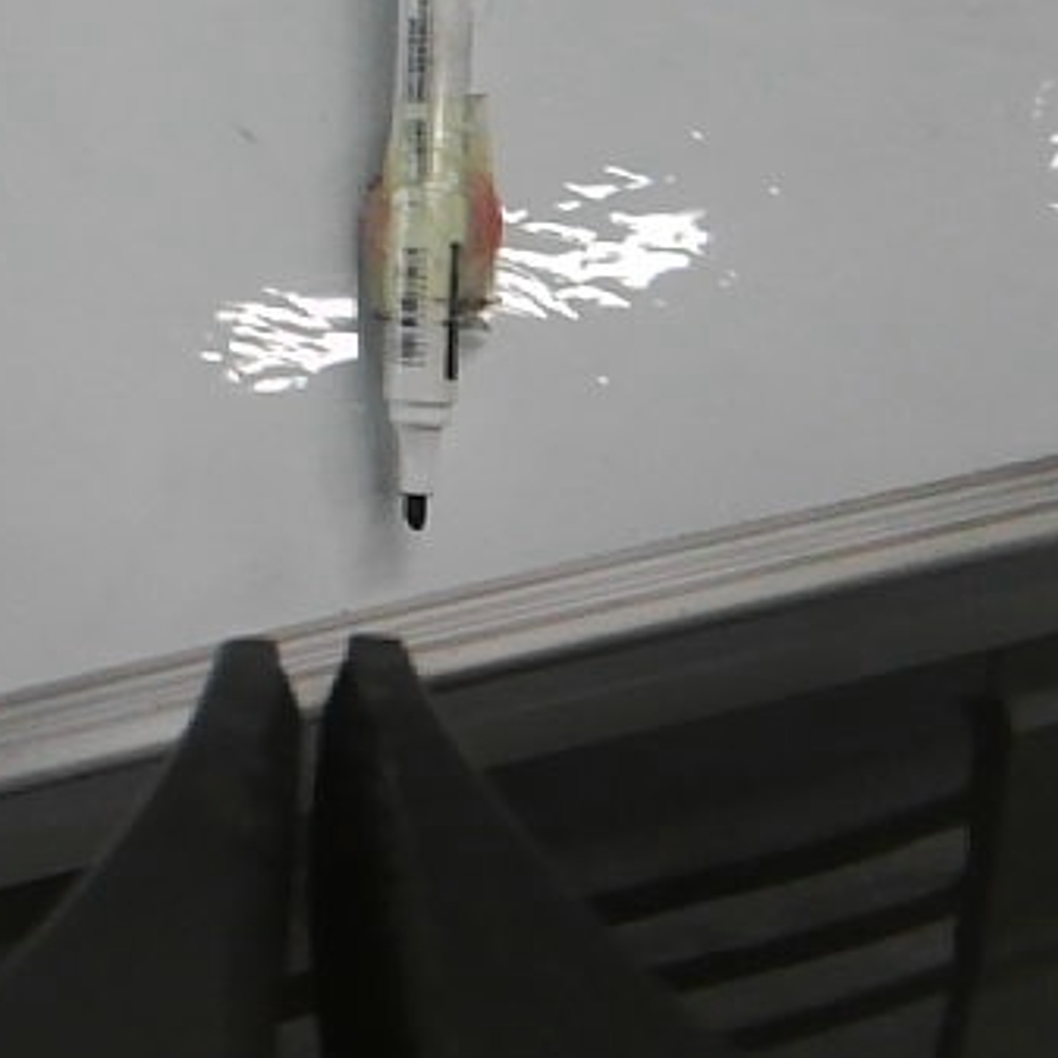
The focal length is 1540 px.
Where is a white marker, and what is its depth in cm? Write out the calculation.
Location: (437, 215)
Endpoints: (375, 186), (494, 186)
Apparent size = 494 - 375 = 119 px
Real size ≈ 2.5 cm
Distance from the camera = focal length * real size / apparent size = 1540 * 2.5 / 119 = 32.4 cm
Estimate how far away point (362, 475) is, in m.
0.328
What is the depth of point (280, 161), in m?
0.328
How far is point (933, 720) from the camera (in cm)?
43.3
